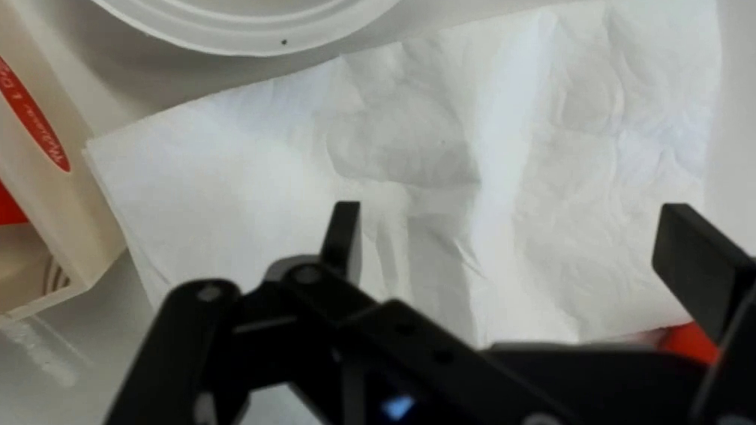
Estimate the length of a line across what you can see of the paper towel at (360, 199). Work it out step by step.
Physical size ~ 26.6 cm
Endpoints: (123, 228), (706, 157)
Size in pixels = sqrt((706 - 123)**2 + (228 - 157)**2) = 587 px
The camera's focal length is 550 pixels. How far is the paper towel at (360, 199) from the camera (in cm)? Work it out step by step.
Depth = focal length * physical size / size in pixels = 550 * 26.6 / 587 = 24.9 cm
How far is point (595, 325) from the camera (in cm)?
29.1
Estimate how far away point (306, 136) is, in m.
0.25
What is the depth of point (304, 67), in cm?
25.0
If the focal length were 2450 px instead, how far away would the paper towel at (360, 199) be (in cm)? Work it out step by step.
Depth = focal length * physical size / size in pixels = 2450 * 26.6 / 587 = 111.0 cm
